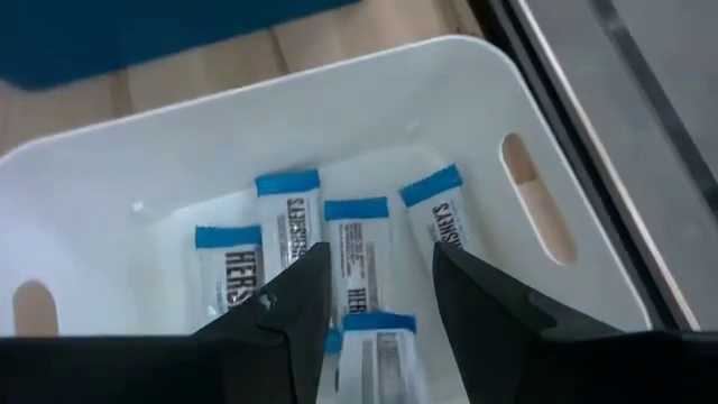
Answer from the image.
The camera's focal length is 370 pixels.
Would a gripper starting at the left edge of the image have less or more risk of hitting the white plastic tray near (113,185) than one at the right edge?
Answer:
more
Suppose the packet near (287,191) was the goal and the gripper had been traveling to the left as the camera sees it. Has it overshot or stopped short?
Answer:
stopped short
